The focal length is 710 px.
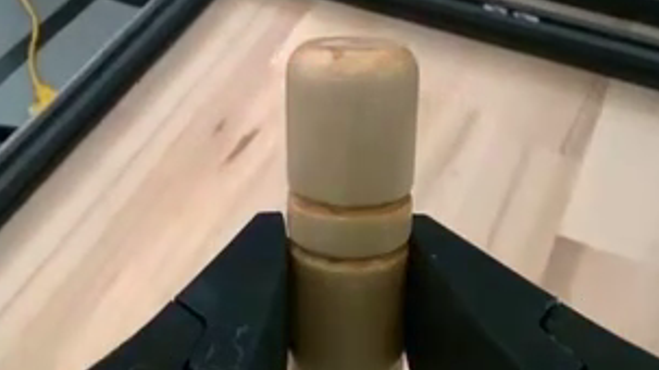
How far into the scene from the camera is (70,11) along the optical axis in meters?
1.786

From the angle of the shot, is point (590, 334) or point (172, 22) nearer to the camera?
point (590, 334)

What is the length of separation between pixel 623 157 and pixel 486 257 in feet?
1.011

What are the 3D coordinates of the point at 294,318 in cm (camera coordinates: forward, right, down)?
(9.7, -0.5, 1.8)

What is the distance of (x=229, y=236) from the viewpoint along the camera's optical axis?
0.344 metres

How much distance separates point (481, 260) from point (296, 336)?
28 mm

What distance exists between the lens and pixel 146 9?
0.427 meters

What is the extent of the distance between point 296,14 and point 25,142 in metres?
0.184

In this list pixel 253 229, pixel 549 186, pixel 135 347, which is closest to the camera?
pixel 135 347

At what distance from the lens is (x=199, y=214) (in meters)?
0.352

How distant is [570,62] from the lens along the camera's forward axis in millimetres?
408

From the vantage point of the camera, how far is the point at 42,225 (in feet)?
1.149

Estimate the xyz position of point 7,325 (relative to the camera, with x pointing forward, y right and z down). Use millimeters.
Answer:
(317, -147, 64)

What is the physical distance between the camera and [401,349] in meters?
0.100

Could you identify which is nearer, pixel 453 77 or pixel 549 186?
pixel 549 186

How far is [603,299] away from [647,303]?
0.018 m

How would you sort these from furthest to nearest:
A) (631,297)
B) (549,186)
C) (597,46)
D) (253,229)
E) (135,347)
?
(597,46), (549,186), (631,297), (253,229), (135,347)

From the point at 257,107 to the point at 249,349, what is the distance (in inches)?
13.26

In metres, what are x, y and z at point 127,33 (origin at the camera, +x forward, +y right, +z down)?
(0.414, -0.123, -0.092)

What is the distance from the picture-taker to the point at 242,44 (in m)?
0.429

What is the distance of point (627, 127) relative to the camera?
1.248 feet

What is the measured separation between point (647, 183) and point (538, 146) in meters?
0.054

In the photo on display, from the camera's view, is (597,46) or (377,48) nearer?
(377,48)
